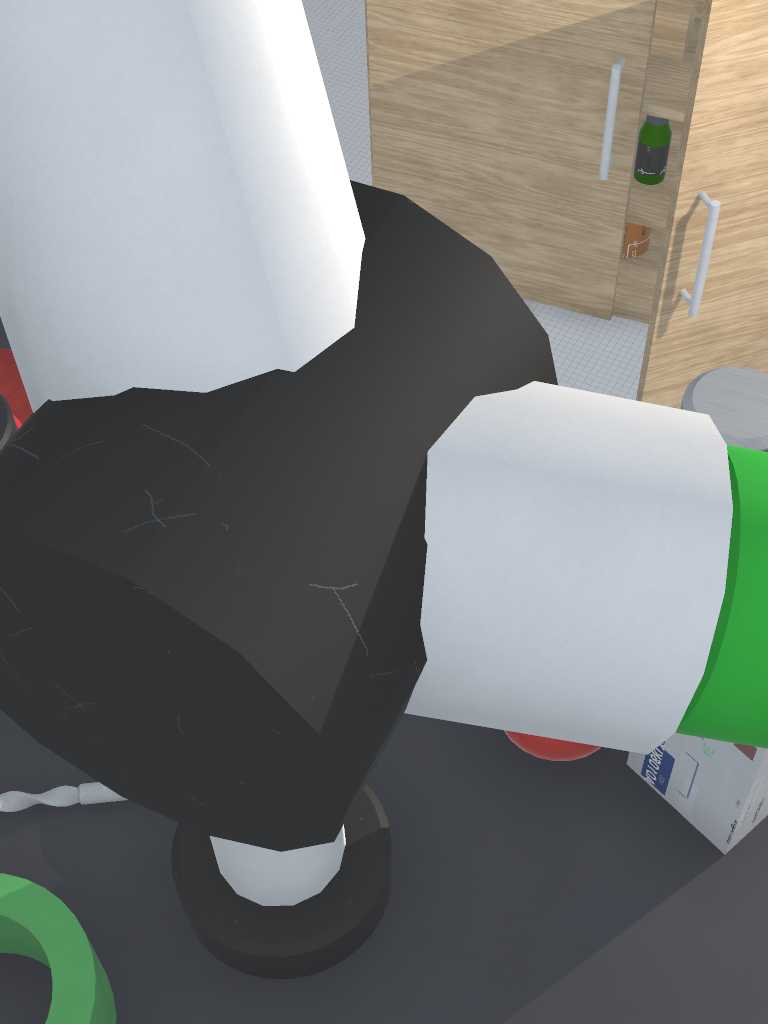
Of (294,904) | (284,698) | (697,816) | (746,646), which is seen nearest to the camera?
(284,698)

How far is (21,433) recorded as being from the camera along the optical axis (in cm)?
19.8

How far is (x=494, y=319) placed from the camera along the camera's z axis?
0.713ft

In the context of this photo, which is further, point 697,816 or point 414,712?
point 697,816

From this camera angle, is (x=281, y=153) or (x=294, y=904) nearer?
(x=281, y=153)

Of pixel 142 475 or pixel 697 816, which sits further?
pixel 697 816

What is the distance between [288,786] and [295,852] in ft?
1.229

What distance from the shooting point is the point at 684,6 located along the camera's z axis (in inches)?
67.82

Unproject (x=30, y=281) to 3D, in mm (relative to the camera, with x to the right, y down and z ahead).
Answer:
(-50, -33, 195)

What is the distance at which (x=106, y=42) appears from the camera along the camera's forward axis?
0.181 metres

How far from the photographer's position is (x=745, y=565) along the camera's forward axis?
0.209 m

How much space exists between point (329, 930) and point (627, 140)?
1.359 m

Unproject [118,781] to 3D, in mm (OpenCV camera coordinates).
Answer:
(-44, 45, 231)

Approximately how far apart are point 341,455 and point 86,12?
67 millimetres

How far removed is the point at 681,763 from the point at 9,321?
19.06 inches

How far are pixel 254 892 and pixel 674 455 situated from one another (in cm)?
42.6

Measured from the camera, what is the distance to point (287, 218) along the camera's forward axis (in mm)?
194

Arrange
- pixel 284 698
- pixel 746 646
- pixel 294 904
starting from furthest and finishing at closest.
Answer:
pixel 294 904 → pixel 746 646 → pixel 284 698

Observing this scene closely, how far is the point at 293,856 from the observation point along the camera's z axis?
1.844 feet

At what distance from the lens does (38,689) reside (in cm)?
21.6

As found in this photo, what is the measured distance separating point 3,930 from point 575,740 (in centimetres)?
44.9

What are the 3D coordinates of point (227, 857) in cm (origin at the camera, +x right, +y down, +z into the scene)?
(-6.5, 14.3, 57.1)

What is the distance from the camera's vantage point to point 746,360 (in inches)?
68.96
